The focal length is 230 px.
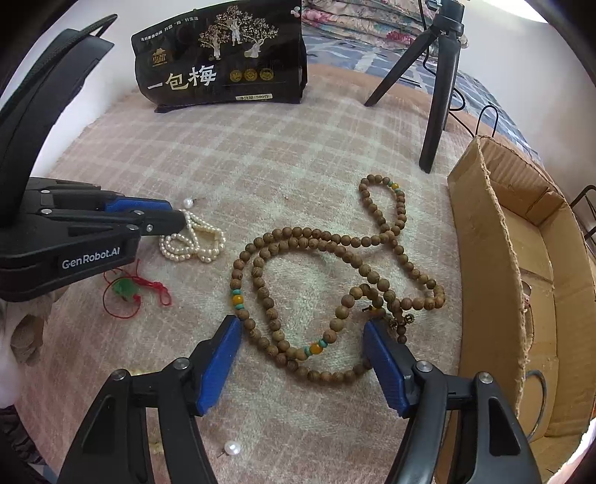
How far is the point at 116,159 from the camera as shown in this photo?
0.190 m

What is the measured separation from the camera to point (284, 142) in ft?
0.632

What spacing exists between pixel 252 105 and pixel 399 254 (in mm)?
237

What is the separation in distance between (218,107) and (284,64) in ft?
0.323

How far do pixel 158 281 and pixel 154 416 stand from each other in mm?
89

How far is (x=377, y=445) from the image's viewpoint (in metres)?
0.091

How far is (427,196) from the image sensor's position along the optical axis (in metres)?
0.170

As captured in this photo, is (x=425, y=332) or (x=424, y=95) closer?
(x=425, y=332)

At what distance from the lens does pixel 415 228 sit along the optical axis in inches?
6.04

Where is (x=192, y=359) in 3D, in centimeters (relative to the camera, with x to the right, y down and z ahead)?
(-4.2, 4.0, 7.7)

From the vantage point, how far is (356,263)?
132 millimetres

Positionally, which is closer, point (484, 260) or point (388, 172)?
point (484, 260)

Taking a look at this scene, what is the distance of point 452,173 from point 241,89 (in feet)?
0.827

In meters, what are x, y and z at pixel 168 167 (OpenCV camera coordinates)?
(-0.124, -0.087, 0.178)

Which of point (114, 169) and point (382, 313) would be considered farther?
point (114, 169)

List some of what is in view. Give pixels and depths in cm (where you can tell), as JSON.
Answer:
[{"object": "black bag", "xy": [224, 63]}, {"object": "long wooden bead necklace", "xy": [298, 233]}, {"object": "pearl necklace", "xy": [201, 242]}, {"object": "open cardboard box", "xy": [484, 242], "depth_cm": 10.4}]

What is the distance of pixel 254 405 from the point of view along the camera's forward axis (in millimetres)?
102

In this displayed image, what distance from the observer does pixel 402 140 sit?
20.8 cm
